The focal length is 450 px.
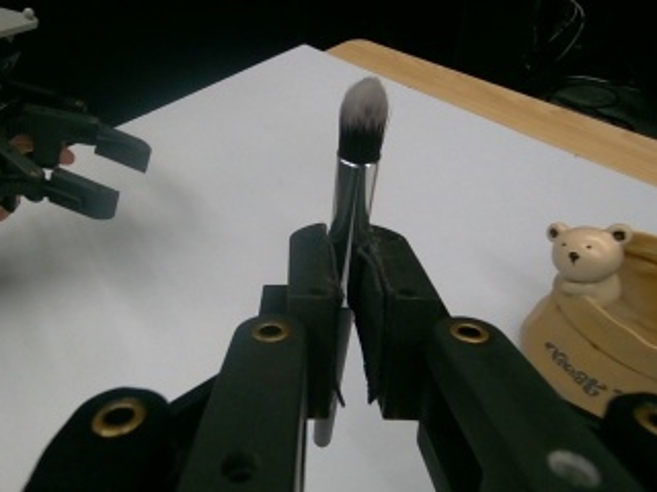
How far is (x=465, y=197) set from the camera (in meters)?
0.380

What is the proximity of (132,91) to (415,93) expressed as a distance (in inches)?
20.69

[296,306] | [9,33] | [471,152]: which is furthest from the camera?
[471,152]

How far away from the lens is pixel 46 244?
38.0 cm

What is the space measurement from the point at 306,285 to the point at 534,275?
27.8cm

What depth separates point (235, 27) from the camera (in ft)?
2.758

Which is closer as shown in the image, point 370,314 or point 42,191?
point 370,314

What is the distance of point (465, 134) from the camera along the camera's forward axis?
445 millimetres

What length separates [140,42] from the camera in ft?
2.426

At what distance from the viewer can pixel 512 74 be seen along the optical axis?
5.274ft

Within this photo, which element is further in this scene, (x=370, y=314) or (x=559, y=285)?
(x=559, y=285)

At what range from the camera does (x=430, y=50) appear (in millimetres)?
1494

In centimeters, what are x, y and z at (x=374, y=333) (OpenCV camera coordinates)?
(0.9, 1.6, 8.4)

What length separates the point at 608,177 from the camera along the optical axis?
0.384m

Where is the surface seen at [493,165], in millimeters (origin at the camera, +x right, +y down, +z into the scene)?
(147, -73, 407)

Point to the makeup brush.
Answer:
(358,154)

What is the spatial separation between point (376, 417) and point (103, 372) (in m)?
0.181

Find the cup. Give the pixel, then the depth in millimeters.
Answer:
(637,312), 262 millimeters

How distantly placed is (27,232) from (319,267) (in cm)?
41.1
